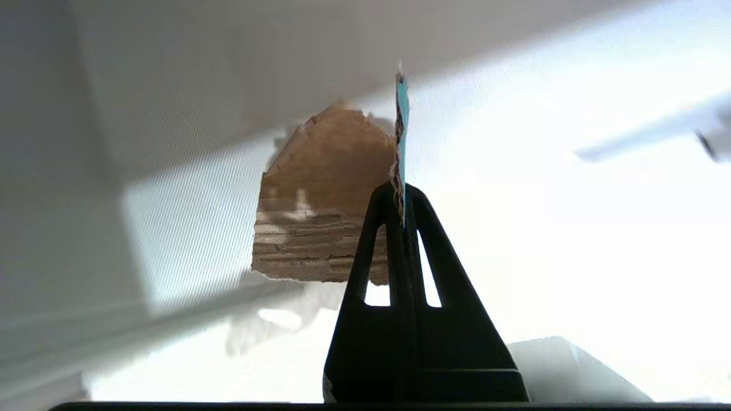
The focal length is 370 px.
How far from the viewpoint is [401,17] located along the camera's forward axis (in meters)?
0.227

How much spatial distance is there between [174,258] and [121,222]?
0.037m

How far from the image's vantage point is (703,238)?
0.213 meters

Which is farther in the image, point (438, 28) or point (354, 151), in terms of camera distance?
point (438, 28)

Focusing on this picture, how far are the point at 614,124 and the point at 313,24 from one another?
0.192m

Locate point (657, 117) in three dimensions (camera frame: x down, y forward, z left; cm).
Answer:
(-5.6, 21.8, -17.9)

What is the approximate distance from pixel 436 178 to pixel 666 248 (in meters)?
0.142

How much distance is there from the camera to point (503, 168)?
0.215 meters

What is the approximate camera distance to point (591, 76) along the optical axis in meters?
0.220

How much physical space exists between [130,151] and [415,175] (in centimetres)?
16.6

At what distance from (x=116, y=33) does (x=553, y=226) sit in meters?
0.289

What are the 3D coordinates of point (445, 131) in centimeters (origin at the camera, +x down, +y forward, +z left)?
(-4.6, 21.6, -4.9)

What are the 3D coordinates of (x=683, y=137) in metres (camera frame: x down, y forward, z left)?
(-0.043, 0.218, -0.194)

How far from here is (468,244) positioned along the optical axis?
211mm

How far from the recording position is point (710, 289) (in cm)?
20.9

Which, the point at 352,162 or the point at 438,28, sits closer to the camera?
the point at 352,162

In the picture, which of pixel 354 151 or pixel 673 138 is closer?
pixel 354 151

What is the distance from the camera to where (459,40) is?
224 mm

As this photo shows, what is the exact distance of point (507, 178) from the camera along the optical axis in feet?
0.703

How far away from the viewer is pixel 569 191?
0.215m

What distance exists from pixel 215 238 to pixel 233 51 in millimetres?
114
